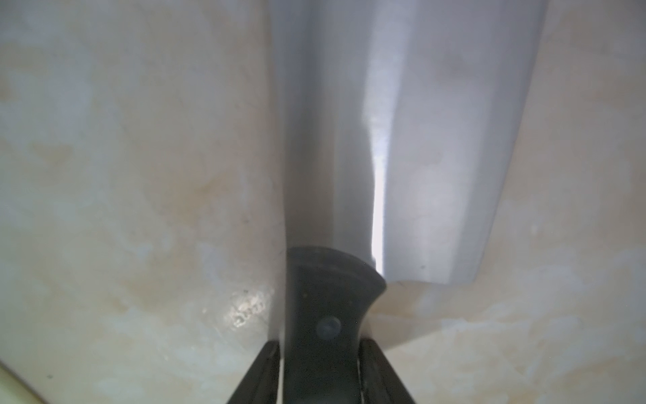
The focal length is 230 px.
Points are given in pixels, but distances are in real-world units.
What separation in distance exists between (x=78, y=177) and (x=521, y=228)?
143mm

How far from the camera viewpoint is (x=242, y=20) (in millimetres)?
57

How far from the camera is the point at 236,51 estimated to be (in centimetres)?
5.8

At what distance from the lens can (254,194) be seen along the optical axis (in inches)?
2.74

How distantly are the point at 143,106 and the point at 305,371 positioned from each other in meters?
0.089

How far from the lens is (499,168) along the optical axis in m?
0.068

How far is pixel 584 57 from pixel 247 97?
0.092 meters

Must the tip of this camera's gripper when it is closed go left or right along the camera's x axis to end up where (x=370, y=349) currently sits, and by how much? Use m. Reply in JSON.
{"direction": "right", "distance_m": 0.018}

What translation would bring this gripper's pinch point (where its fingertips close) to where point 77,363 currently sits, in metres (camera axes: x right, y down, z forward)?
(-0.104, 0.011, 0.000)

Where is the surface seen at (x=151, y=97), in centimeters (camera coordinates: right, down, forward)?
(-4.6, -2.8, 6.2)

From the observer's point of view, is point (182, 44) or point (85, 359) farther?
point (85, 359)

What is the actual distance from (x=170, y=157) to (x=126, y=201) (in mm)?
21

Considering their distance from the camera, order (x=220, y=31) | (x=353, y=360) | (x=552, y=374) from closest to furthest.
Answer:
(x=220, y=31), (x=353, y=360), (x=552, y=374)

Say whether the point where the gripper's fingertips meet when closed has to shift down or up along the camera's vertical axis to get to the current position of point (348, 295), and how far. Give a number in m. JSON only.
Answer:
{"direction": "up", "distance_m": 0.024}

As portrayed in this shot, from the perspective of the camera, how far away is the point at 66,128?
0.210ft

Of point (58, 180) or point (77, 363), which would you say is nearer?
point (58, 180)

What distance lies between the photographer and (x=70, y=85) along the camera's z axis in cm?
6.0

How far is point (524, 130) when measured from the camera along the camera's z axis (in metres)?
0.066

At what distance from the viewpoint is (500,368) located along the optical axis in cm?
9.9

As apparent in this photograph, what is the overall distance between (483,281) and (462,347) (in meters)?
0.031

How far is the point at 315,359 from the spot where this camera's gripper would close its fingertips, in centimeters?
2.1

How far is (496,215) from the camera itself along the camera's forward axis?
74mm

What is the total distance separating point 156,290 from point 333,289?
0.065 m

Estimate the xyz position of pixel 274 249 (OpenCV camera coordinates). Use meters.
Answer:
(-0.015, 0.013, 0.076)

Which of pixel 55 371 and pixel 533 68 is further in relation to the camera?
pixel 55 371

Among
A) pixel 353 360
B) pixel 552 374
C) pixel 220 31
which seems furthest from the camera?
pixel 552 374

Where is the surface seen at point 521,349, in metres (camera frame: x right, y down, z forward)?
(0.086, 0.056, 0.096)
